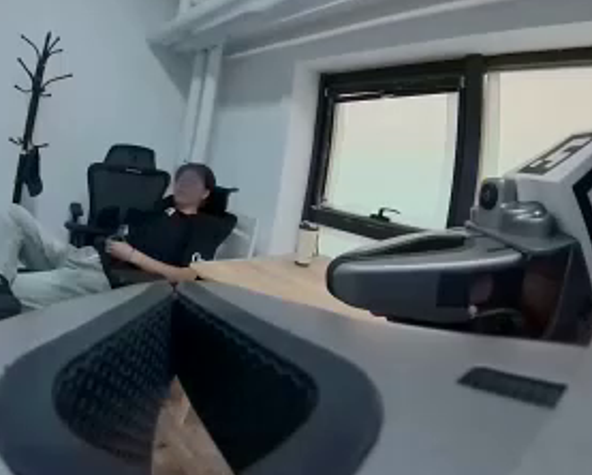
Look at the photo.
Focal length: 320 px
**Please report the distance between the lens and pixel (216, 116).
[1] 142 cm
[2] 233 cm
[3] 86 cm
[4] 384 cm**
[2]

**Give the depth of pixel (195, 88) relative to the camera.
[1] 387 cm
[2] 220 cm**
[2]

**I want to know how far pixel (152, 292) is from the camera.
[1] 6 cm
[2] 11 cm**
[2]

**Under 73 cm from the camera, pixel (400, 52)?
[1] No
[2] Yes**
[1]

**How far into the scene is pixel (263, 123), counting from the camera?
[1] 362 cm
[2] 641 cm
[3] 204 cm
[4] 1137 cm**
[3]

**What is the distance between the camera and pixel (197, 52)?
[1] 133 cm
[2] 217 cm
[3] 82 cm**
[2]

